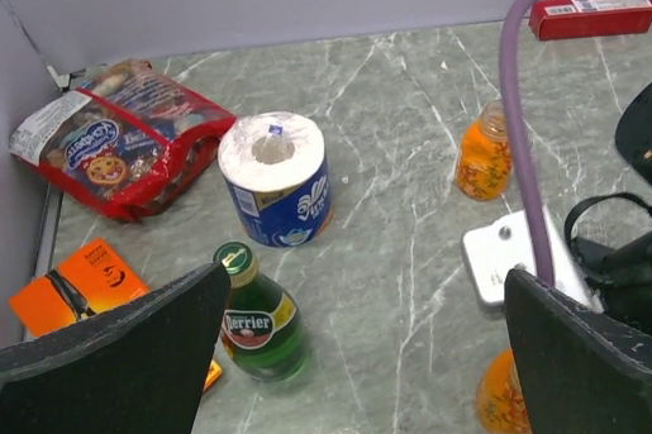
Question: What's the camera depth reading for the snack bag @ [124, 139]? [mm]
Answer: Relative to the camera, the snack bag @ [124, 139] sits at a depth of 537 mm.

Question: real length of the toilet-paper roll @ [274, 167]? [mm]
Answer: Tip to tip, the toilet-paper roll @ [274, 167] measures about 138 mm.

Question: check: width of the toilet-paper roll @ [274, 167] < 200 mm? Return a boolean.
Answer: True

